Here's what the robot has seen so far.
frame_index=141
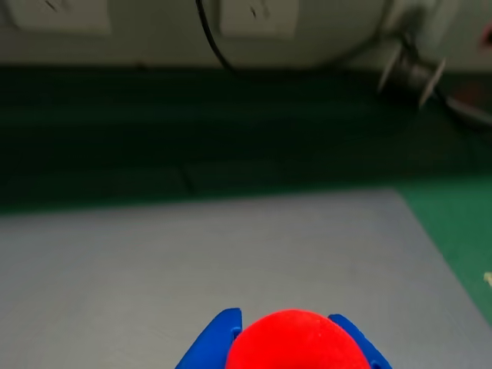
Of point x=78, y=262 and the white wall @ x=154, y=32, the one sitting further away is the white wall @ x=154, y=32.
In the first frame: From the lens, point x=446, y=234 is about 24cm away.
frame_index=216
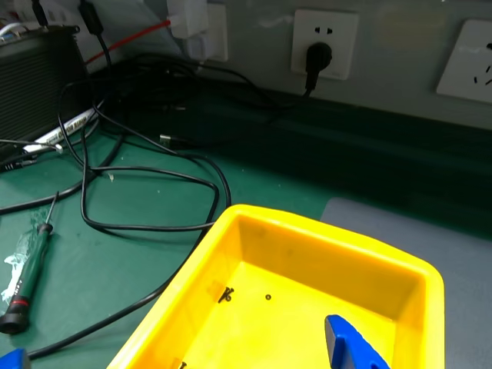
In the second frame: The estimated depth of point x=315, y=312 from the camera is 22cm.
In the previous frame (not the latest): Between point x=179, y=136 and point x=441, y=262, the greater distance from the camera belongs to point x=179, y=136.
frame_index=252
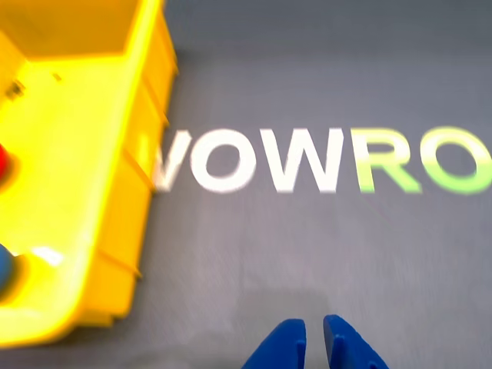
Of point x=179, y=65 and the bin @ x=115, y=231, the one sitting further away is point x=179, y=65.
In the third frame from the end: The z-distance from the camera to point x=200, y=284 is 20cm.
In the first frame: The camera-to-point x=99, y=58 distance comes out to 30cm.
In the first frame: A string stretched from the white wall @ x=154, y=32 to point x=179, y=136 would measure 12cm.
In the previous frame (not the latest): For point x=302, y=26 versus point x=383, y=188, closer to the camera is point x=383, y=188.
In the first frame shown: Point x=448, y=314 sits 19cm from the camera.
